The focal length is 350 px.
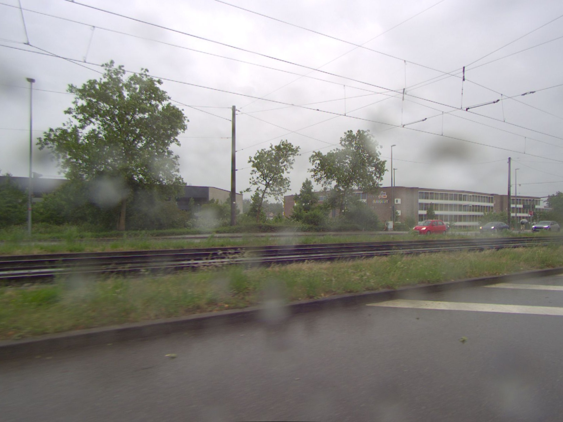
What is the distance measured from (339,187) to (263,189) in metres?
9.85

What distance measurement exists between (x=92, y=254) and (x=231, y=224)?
21213 millimetres

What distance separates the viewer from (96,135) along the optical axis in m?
25.5

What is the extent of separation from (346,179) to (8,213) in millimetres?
31778

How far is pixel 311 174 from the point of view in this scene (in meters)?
39.9

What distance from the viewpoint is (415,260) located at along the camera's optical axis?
8408mm

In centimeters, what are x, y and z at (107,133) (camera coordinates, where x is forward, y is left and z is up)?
(2576, 1290, 558)

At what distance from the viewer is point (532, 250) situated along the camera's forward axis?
1184cm

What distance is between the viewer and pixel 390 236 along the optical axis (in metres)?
19.5

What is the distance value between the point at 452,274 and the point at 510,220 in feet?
233

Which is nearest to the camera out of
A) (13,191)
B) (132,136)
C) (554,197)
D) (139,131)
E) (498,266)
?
(498,266)

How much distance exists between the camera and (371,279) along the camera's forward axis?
6601mm

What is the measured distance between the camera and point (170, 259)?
10369mm

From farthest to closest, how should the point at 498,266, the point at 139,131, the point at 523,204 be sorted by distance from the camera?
the point at 523,204 → the point at 139,131 → the point at 498,266

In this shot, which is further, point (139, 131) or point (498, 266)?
point (139, 131)

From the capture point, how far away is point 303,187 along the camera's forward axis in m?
49.6

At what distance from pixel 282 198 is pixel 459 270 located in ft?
94.1

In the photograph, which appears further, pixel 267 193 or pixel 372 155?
pixel 372 155

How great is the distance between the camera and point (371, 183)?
39.5 m

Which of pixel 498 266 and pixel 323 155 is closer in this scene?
pixel 498 266

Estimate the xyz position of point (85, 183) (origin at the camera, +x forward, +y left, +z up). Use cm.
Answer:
(2785, 1576, 217)

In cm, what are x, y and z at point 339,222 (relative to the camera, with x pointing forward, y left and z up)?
(3911, -654, -122)

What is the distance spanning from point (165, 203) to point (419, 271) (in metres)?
29.7
